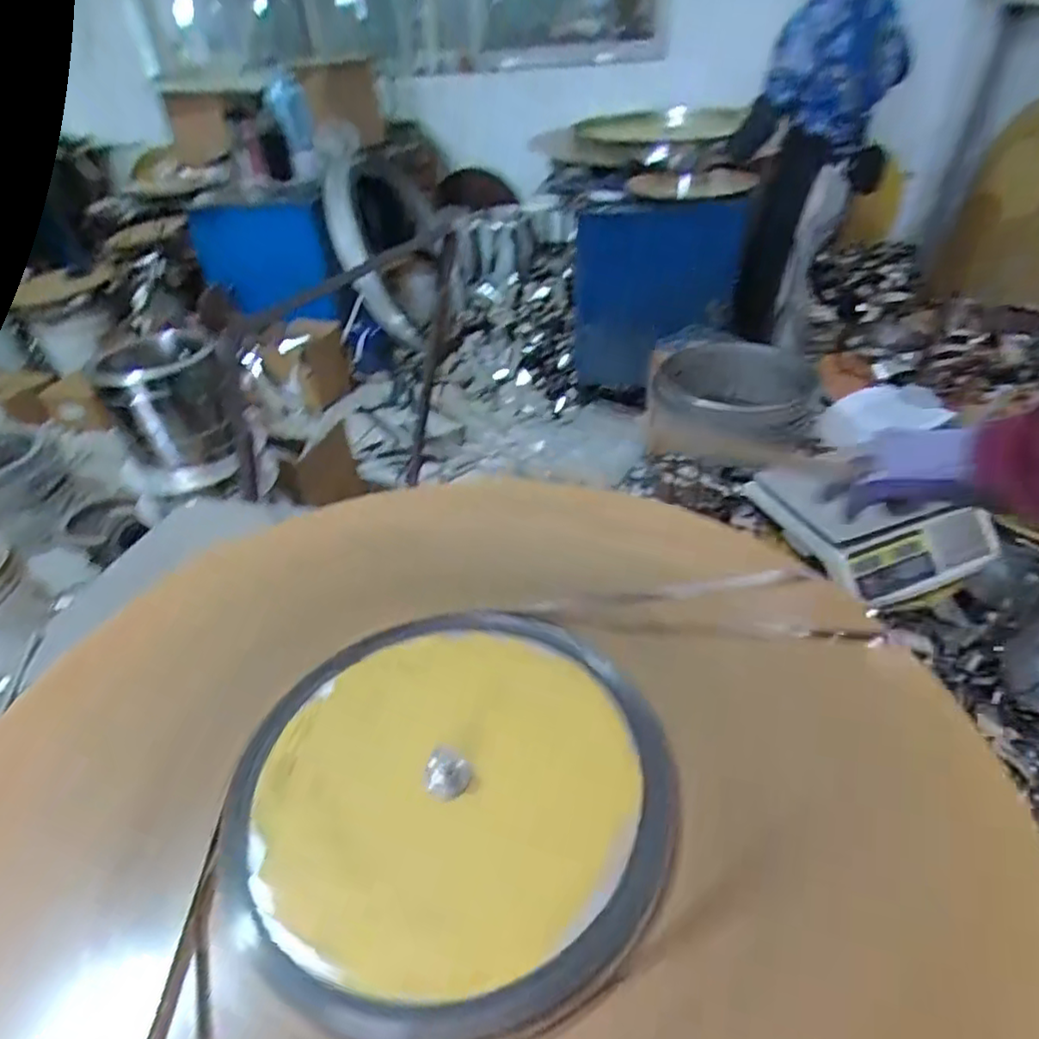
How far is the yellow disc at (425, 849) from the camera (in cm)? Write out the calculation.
Endpoints: (249, 815), (641, 815)
Physical span ~ 30.4 cm
Apparent span = 641 - 249 = 392 px
Focal length ~ 640 px
Distance from the camera = focal length * physical span / apparent span = 640 * 30.4 / 392 = 49.6 cm
